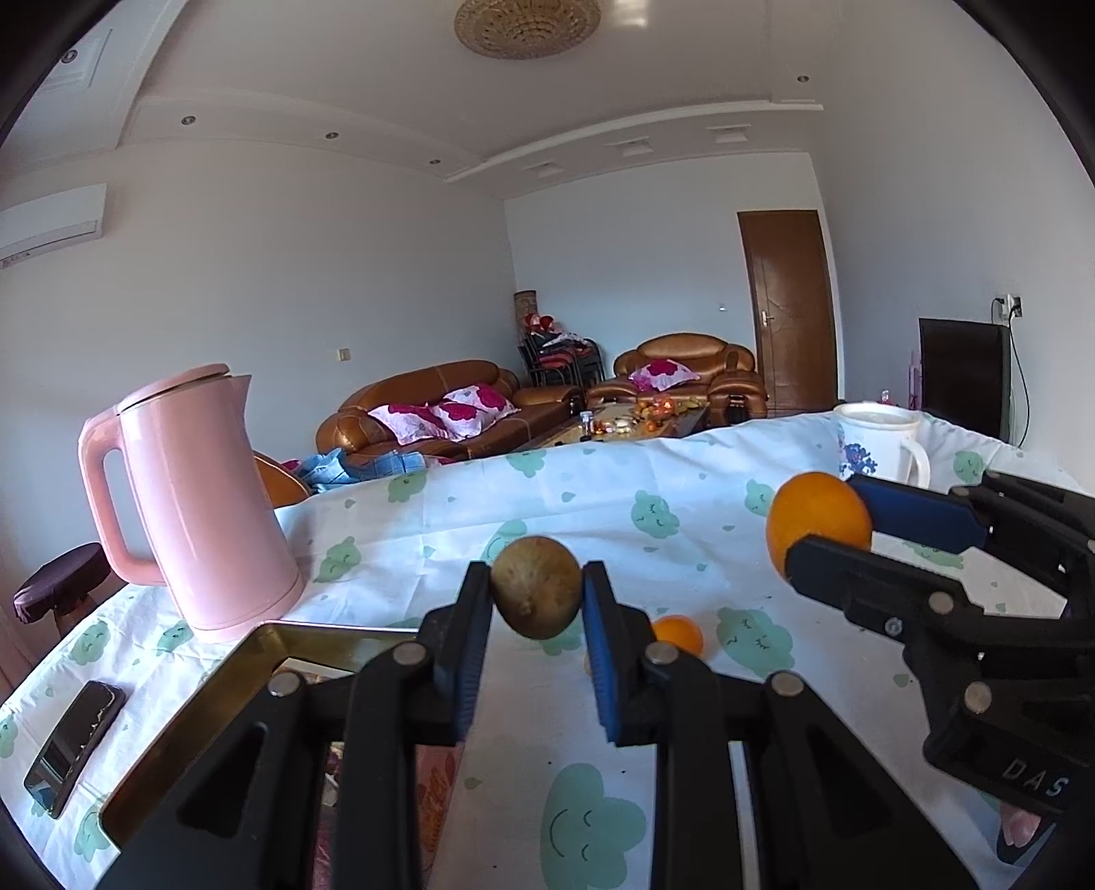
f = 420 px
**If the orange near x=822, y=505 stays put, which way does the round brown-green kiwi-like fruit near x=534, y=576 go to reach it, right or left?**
Right.

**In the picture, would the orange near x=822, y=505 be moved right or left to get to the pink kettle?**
Left.

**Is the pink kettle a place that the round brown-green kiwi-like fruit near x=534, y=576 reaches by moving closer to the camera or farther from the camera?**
Farther.

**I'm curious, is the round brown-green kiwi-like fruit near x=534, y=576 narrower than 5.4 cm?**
Yes.

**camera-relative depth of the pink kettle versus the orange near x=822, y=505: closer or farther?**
Farther.

